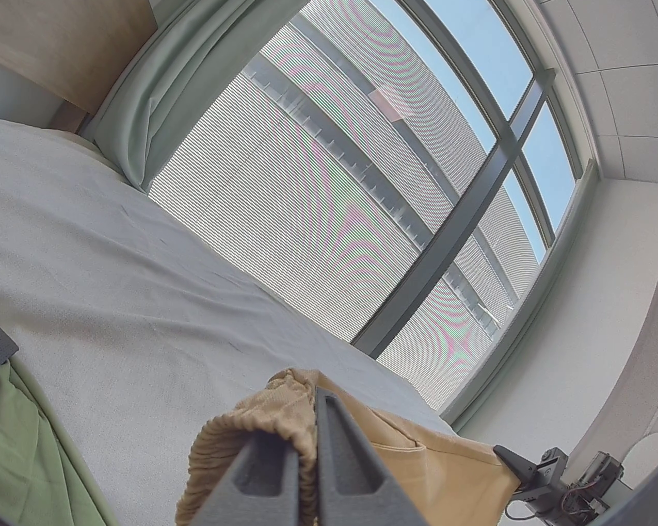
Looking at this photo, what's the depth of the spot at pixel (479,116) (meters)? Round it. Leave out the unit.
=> 1.48
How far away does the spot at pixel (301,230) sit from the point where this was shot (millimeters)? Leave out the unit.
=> 1171
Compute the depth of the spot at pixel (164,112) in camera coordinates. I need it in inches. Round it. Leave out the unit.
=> 28
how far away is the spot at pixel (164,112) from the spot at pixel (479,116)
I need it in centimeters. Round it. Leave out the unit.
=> 176
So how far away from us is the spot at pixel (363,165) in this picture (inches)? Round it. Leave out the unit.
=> 48
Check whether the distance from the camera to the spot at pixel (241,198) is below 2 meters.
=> yes
